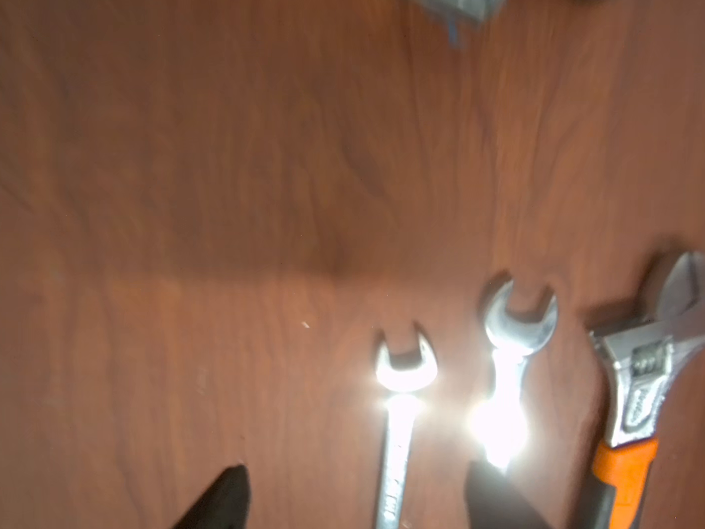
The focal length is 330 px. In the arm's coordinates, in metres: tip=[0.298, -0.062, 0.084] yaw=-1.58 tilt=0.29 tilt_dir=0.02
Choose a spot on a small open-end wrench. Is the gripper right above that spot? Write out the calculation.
Small open-end wrench: at (402, 380)
Spot straight below the gripper: (364, 362)
Gap right in the picture ~ 0.019 m
Gap up in the picture ~ -0.009 m
Picture right, in the arm's axes = (cos(yaw), sin(yaw)) = (cos(-1.58), sin(-1.58)) = (-0.009, -1.000)
Picture up, in the arm's axes = (-sin(yaw), cos(yaw)) = (1.000, -0.009)
Move = gap right * picture right + gap up * picture up = 0.019 * (-0.009, -1.000) + (-0.009) * (1.000, -0.009) = (-0.009, -0.019) m
Target = tip + move = (0.298, -0.062) + (-0.009, -0.019) = (0.289, -0.081) m
Distance to move = sqrt((-0.009)**2 + (-0.019)**2) = 0.021 m
Lined up (within 0.02 m)? 0.021 >= 0.02, so no
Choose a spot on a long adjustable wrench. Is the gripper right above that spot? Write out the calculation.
Long adjustable wrench: at (647, 347)
Spot straight below the gripper: (364, 362)
Gap right in the picture ~ 0.129 m
Gap up in the picture ~ 0.011 m
Picture right, in the arm's axes = (cos(yaw), sin(yaw)) = (cos(-1.58), sin(-1.58)) = (-0.009, -1.000)
Picture up, in the arm's axes = (-sin(yaw), cos(yaw)) = (1.000, -0.009)
Move = gap right * picture right + gap up * picture up = 0.129 * (-0.009, -1.000) + 0.011 * (1.000, -0.009) = (0.010, -0.129) m
Target = tip + move = (0.298, -0.062) + (0.010, -0.129) = (0.308, -0.191) m
Distance to move = sqrt(0.010**2 + (-0.129)**2) = 0.129 m
Lined up (within 0.02 m)? 0.129 >= 0.02, so no
